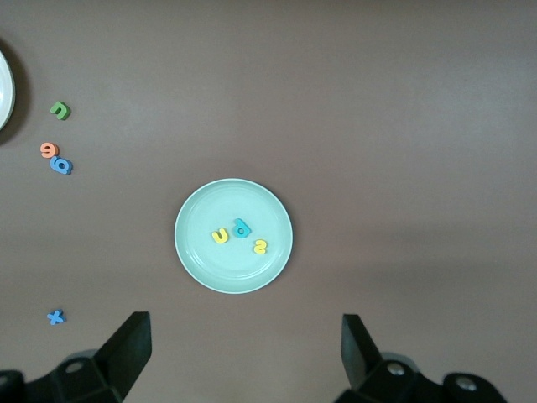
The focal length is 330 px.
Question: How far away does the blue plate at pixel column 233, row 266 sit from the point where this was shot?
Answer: 57.3 centimetres

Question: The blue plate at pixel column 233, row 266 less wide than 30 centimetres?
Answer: Yes

